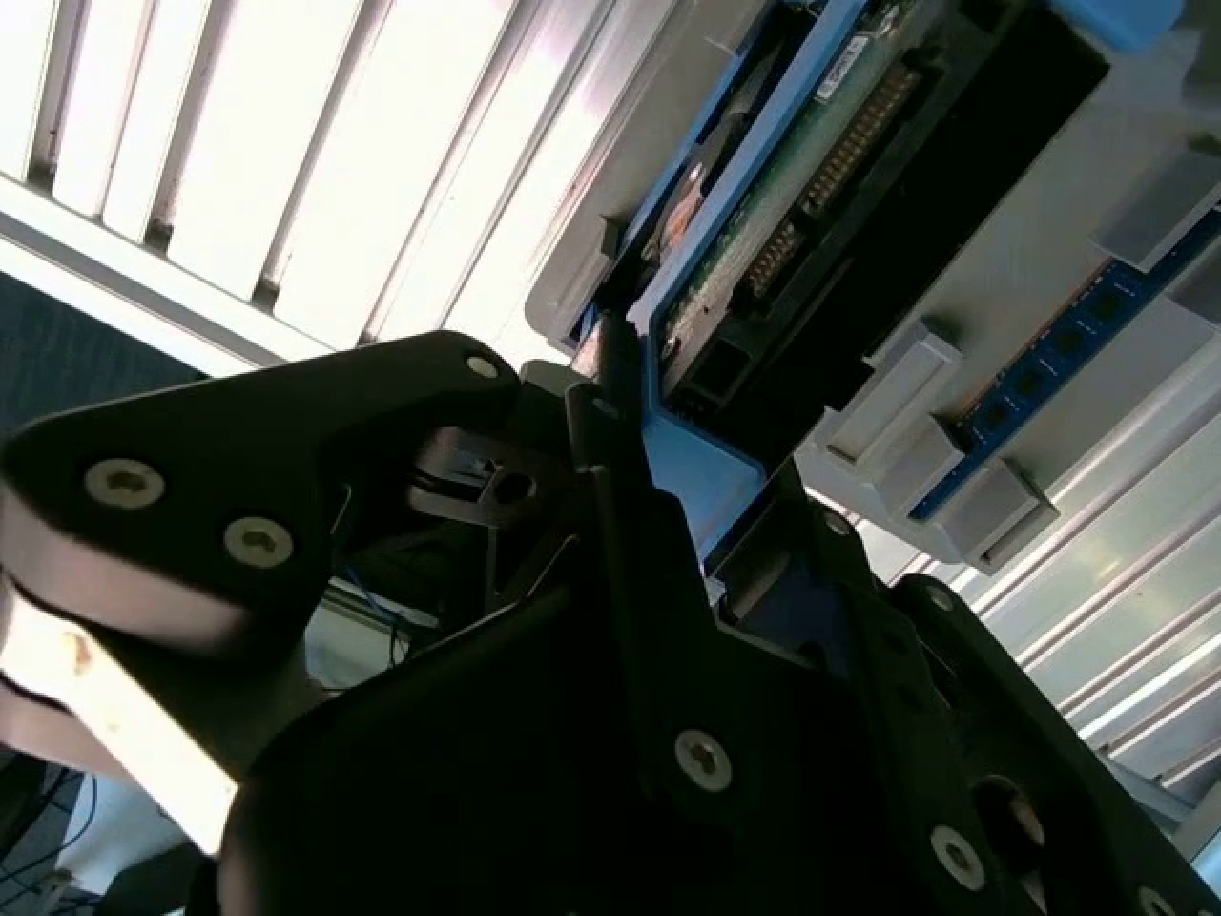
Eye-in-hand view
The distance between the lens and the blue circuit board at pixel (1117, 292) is 23.3 cm.
